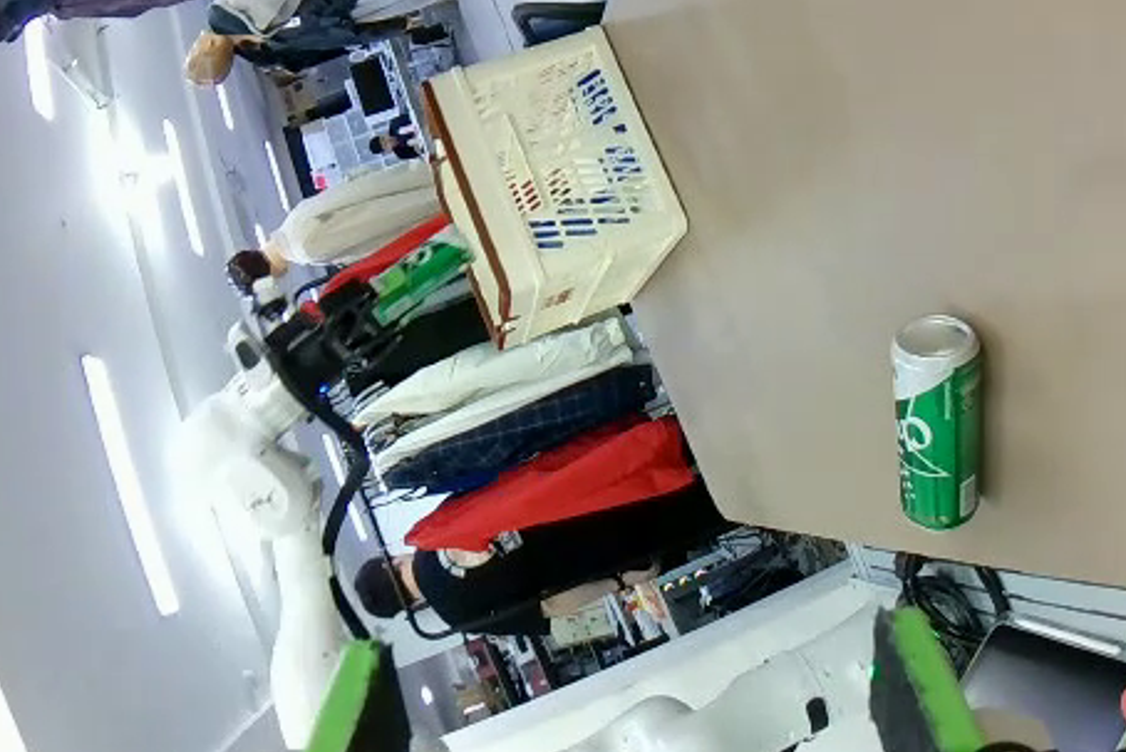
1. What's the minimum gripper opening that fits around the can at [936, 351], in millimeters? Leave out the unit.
51
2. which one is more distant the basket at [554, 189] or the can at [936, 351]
basket
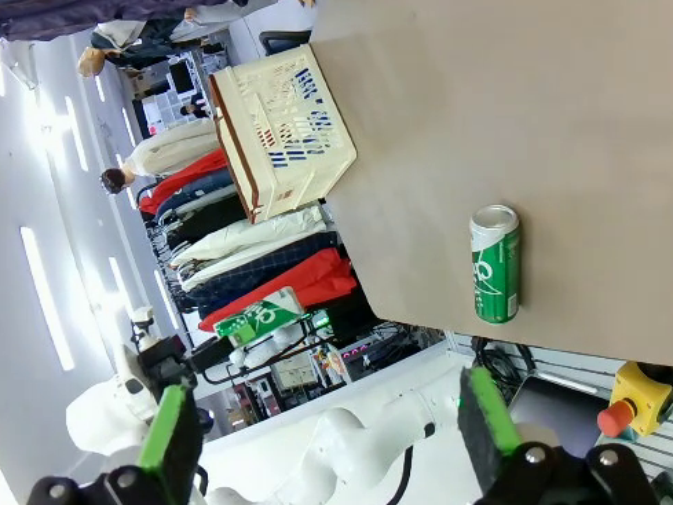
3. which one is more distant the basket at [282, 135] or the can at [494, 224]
basket
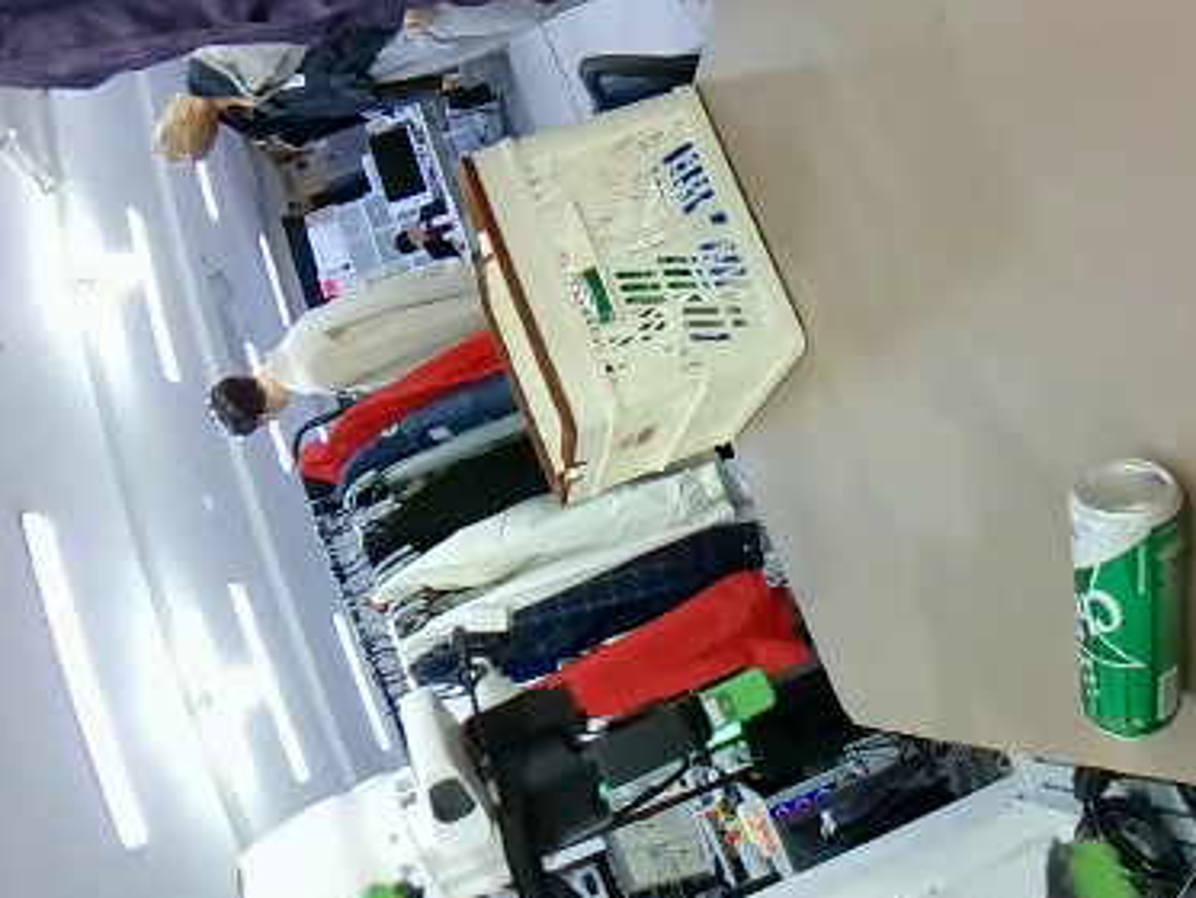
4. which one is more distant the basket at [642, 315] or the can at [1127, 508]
basket
